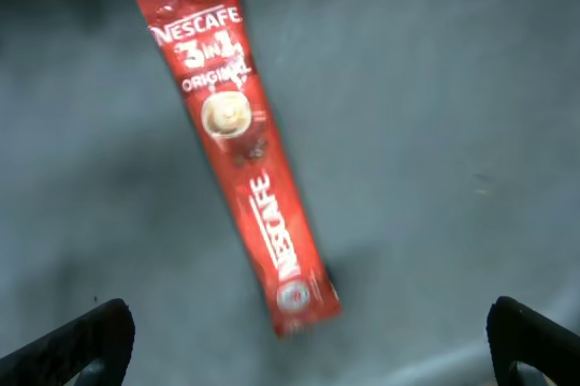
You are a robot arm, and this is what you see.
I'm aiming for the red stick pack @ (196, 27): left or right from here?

left

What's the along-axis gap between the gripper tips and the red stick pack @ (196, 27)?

about 7.0 cm

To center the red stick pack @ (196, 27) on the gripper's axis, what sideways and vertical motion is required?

left 4.2 cm / up 7.1 cm

